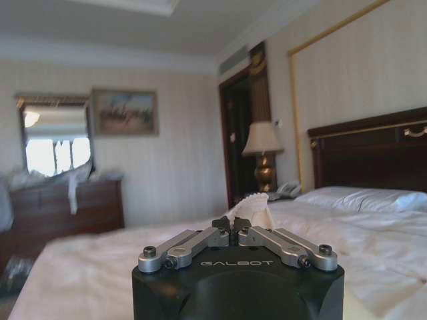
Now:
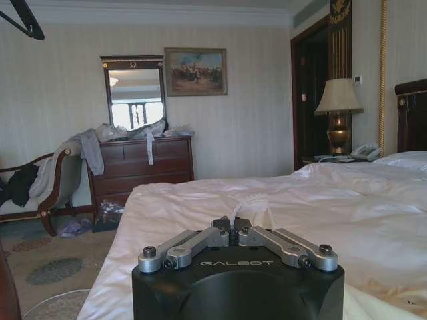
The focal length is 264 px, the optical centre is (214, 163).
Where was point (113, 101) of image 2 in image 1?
[28, 142]
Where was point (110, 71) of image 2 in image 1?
[26, 110]
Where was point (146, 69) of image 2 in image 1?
[70, 109]
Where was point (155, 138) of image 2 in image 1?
[78, 183]
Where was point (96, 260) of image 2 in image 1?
out of view
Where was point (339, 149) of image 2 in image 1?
[266, 187]
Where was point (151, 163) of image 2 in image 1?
[73, 211]
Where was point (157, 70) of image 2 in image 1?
[82, 110]
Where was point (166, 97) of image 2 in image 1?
[93, 138]
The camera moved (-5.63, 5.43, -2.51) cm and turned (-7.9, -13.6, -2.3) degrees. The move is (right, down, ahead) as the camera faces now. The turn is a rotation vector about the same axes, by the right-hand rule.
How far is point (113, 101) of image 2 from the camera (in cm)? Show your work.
Same point in image 1: (28, 142)
Lens distortion: small
Without the rotation = (28, 142) rotated by (7.9, 13.6, 2.3) degrees = (109, 104)
Shift in x = 109 - 113 = -4 px, too small to triangulate
Depth by eye ≈ 321.3 cm
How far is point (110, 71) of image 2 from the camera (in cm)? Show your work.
Same point in image 1: (26, 110)
Lens distortion: small
Without the rotation = (26, 110) rotated by (7.9, 13.6, 2.3) degrees = (106, 74)
Shift in x = 106 - 110 = -4 px, too small to triangulate
Depth by eye ≈ 317.1 cm
